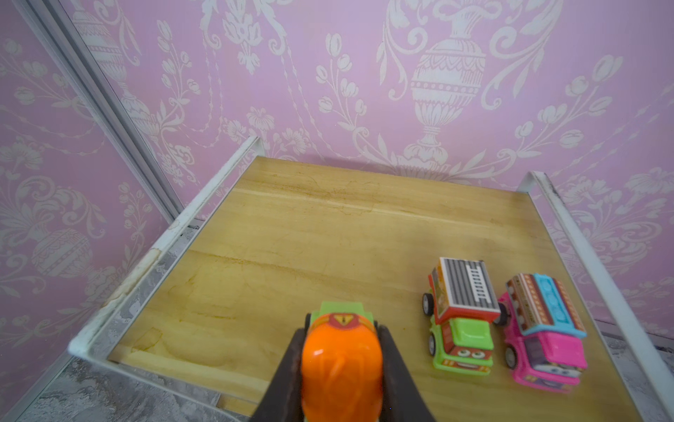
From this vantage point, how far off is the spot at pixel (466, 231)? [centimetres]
Its depth is about 20 centimetres.
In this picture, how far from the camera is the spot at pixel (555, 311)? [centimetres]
Approximately 12 centimetres.
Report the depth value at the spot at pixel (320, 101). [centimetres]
The camera is 36 centimetres from the spot at pixel (320, 101).
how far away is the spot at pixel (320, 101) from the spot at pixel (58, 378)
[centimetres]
63 centimetres
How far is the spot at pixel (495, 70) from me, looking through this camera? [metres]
The spot at pixel (495, 70) sits about 0.27 metres away.
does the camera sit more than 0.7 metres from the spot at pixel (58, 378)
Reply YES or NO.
NO
